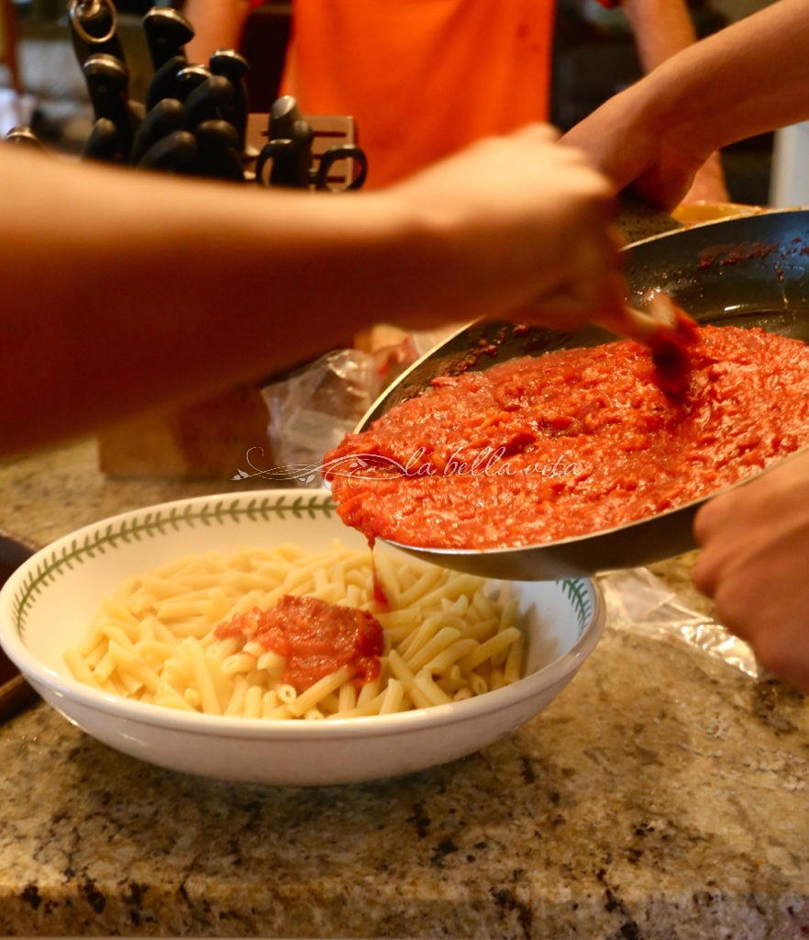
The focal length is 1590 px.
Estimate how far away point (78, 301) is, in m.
0.533
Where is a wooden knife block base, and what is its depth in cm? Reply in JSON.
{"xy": [190, 439], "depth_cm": 110.8}
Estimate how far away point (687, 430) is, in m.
0.809
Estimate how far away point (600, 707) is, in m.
0.851
